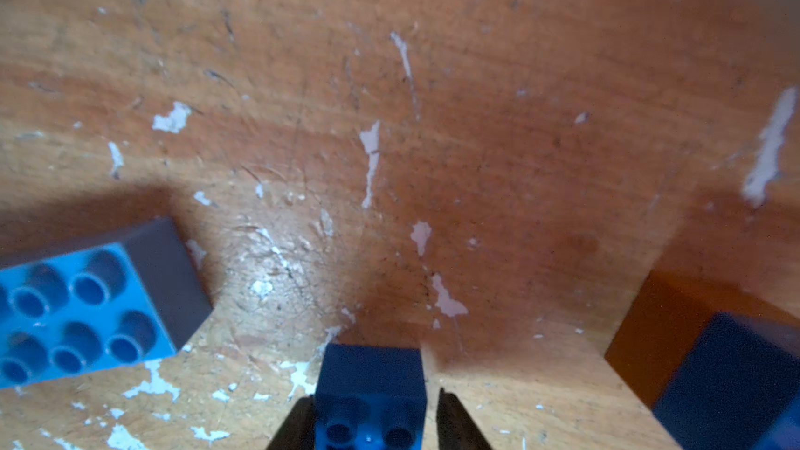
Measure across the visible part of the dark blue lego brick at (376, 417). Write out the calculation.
Real span ≈ 2.9 cm
Opposite edges: (316, 414), (423, 421)
Apparent span = sqrt((423 - 316)^2 + (421 - 414)^2) = 107 px
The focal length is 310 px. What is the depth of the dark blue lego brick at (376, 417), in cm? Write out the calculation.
Distance from the camera = focal length * real span / apparent span = 310 * 2.9 / 107 = 8.4 cm
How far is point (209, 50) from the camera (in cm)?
7.7
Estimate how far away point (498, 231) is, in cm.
9.0
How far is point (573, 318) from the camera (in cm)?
9.9
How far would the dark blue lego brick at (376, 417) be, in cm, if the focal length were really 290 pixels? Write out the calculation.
Distance from the camera = focal length * real span / apparent span = 290 * 2.9 / 107 = 7.9 cm
